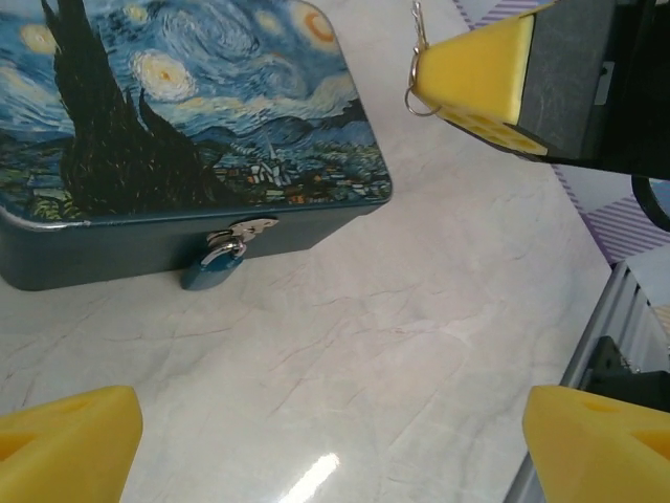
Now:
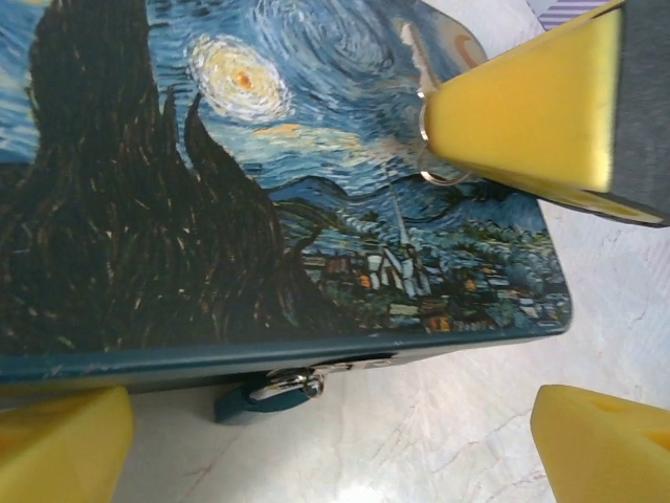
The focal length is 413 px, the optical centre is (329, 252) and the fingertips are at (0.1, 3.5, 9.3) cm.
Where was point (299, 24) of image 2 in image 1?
[192, 32]
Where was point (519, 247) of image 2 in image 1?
[354, 155]
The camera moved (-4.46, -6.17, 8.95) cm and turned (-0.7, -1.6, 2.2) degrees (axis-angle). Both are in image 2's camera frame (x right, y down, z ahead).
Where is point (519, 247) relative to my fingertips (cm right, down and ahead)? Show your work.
Match in image 1: (354, 155)
Lens distortion: small
With the camera's turn undone = (354, 155) rotated by (0.7, 1.6, -2.2) degrees = (362, 148)
Shift in x = 362 − 519 = -157 px
Pixels from centre = 362 − 329 = 33 px
Depth = (focal length × move right − pixels from centre × move ahead) ÷ shift = (413 × (-4.46) − 33 × 8.95) ÷ (-157) = (-1841.98 − 295.35) ÷ (-157) = -2137.33 ÷ (-157) = 13.6 cm
Right of the camera = (x − centre x) × depth ÷ focal length = (519 − 329) × 13.6 ÷ 413 = 6.3 cm
Down from the camera = (y − centre y) × depth ÷ focal length = (247 − 252) × 13.6 ÷ 413 = -0.2 cm
From the fingertips = (right, down, depth) − fingertips = (6.3, -0.2, 13.6) − (0.1, 3.5, 9.3) = (6.2, -3.7, 4.3) cm
Is that point where the fingertips would close? no
